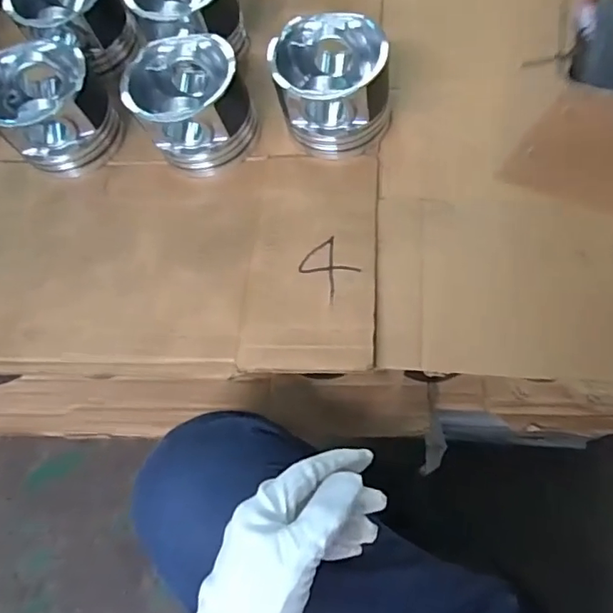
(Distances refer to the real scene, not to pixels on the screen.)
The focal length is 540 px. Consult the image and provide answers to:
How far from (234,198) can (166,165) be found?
0.342 ft

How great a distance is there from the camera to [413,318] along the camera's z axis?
1.610 ft

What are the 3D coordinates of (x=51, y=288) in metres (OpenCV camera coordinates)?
(-0.247, -0.021, 0.547)

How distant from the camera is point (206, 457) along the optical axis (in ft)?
1.504

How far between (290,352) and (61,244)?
0.898ft

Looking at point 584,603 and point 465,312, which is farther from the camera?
point 584,603

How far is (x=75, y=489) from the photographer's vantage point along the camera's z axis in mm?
864

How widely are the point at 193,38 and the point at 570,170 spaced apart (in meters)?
0.403

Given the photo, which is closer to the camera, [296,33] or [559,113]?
[559,113]

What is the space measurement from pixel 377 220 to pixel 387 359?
5.39 inches

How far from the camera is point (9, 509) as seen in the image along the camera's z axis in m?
0.877

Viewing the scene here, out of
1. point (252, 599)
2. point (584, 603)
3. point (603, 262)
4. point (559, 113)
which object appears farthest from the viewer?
point (584, 603)

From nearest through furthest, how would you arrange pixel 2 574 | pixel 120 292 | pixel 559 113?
pixel 559 113 < pixel 120 292 < pixel 2 574

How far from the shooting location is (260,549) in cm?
31.9

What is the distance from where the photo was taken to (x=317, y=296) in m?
0.497

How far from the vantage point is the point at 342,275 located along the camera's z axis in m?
0.502

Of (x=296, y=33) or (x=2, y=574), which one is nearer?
(x=296, y=33)

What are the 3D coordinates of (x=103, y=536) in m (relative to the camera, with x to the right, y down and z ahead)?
(-0.283, 0.319, 0.830)

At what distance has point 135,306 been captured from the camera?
53.2 centimetres

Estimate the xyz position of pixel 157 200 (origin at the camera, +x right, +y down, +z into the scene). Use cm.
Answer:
(-15.9, -11.7, 58.3)

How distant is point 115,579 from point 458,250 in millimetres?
661

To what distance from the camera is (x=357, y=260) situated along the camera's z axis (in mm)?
506

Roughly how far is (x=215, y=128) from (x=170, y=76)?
0.084 metres
